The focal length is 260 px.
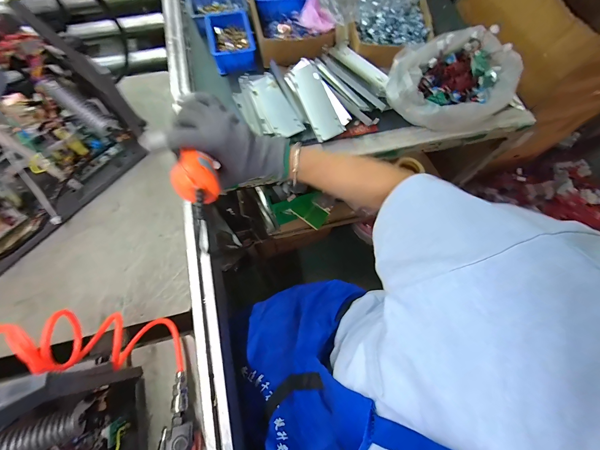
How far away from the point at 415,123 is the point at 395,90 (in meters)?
0.085

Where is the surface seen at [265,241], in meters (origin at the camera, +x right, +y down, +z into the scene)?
(-0.135, 0.065, 1.007)

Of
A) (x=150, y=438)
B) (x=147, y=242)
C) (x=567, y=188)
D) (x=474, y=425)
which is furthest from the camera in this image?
(x=567, y=188)

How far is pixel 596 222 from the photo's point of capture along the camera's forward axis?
101.8cm

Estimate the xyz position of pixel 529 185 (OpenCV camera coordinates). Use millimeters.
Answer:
(919, -156, 1037)

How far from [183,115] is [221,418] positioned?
44.6 centimetres

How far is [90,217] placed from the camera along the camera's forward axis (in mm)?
521

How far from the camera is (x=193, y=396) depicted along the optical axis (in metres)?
0.415

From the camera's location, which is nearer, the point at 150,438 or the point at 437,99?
the point at 150,438

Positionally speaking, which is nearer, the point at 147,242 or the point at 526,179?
the point at 147,242

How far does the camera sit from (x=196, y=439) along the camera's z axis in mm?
389

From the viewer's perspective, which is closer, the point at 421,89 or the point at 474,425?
the point at 474,425

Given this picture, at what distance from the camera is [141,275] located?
473 millimetres

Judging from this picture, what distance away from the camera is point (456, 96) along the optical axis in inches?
22.95

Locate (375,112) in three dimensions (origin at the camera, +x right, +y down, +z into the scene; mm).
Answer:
(174, -257, 594)

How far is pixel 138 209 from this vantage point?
1.740 ft

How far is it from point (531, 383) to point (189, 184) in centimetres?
29.2

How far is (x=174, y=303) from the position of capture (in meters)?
0.469

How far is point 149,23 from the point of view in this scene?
0.760m

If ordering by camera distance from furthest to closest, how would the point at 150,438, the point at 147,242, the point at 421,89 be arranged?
1. the point at 421,89
2. the point at 147,242
3. the point at 150,438

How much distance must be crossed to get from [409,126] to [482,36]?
0.942 ft

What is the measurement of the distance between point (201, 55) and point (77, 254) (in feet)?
1.791

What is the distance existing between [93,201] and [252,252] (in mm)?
575
